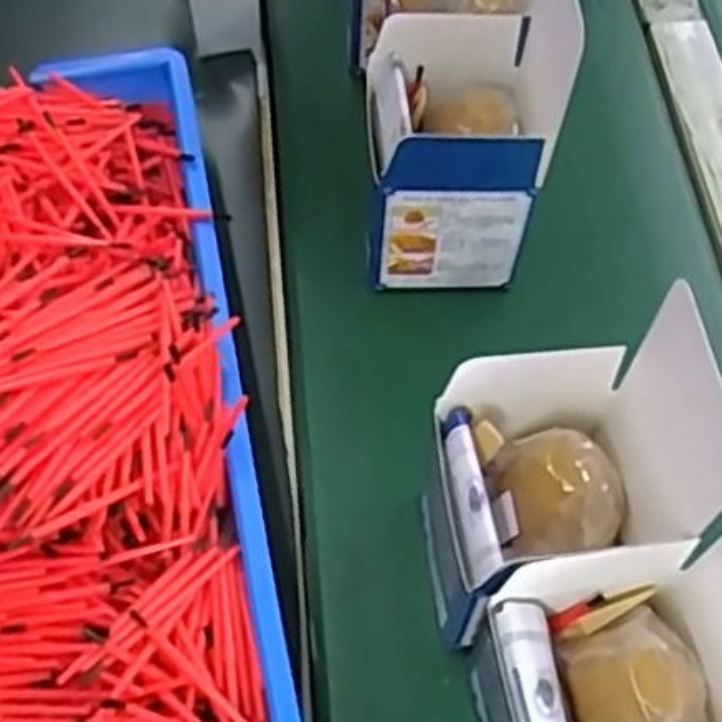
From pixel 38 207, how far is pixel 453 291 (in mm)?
225

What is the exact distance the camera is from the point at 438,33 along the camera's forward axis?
0.518 metres

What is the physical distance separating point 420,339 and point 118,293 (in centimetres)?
18.5

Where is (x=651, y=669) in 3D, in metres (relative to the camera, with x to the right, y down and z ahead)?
(0.110, 0.116, 0.375)

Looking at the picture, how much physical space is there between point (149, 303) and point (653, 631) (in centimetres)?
25.8

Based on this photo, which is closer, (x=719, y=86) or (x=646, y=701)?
(x=646, y=701)

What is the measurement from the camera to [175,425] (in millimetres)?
439

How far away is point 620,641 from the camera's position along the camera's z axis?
0.393 meters

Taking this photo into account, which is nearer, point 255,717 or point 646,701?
point 646,701

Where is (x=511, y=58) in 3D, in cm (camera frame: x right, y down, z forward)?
(7.9, -15.8, 52.8)

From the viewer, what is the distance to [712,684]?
38.3 centimetres

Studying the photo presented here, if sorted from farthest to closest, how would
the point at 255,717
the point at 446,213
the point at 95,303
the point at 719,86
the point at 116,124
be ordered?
1. the point at 719,86
2. the point at 116,124
3. the point at 446,213
4. the point at 95,303
5. the point at 255,717

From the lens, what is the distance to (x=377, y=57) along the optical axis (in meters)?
0.529

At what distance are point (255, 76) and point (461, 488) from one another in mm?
343

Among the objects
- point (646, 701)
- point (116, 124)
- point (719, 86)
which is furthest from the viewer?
point (719, 86)

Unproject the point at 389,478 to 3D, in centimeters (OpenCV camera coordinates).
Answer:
(1.6, 6.7, 57.6)

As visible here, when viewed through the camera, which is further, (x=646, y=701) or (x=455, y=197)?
(x=455, y=197)

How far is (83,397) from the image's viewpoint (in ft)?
1.420

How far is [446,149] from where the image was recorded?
47.4cm

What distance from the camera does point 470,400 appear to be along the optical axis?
16.81 inches

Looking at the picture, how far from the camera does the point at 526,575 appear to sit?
1.227ft

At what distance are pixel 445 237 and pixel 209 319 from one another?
0.459 feet

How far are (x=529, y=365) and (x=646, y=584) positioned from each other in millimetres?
100
